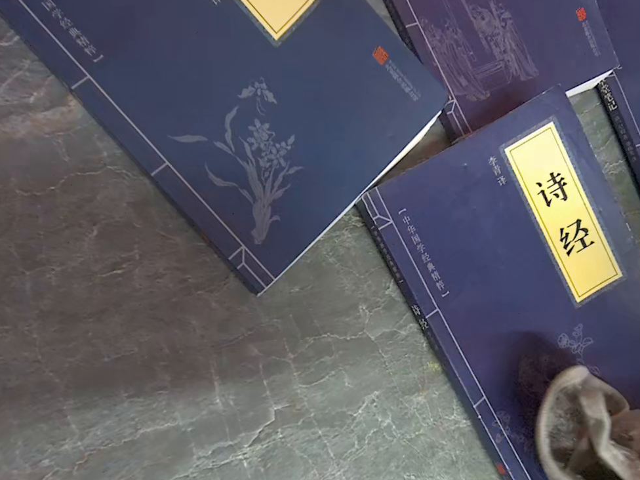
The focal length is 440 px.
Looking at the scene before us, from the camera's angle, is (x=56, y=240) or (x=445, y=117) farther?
(x=445, y=117)

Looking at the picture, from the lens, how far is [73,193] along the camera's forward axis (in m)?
0.212

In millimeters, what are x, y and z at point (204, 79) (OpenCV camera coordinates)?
(-54, -71, 226)

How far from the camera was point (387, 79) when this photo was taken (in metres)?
0.225

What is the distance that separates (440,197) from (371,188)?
1.59 inches

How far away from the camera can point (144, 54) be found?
224 mm

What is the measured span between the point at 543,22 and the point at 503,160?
0.107 m

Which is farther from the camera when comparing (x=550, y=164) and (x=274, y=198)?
(x=550, y=164)

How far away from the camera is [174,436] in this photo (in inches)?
7.59

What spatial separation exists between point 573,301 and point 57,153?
27.4cm

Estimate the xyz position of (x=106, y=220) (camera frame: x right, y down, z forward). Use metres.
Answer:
(-0.095, -0.007, 0.212)

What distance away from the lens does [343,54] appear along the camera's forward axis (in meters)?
0.228

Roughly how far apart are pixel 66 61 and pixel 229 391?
0.518 feet

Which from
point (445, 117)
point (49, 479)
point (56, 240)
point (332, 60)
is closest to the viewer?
point (49, 479)

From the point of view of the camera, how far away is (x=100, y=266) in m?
0.206

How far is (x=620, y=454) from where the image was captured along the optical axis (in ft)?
0.563

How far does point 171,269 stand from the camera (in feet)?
0.697

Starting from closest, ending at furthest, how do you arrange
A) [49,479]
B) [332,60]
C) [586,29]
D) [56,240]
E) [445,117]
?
[49,479]
[56,240]
[332,60]
[445,117]
[586,29]

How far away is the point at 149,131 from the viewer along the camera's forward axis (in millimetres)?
217

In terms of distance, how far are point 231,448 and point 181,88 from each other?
158mm

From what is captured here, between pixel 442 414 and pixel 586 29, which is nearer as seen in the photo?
pixel 442 414

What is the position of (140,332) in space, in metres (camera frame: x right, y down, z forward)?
(-0.078, 0.039, 0.202)

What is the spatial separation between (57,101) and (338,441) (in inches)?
7.81
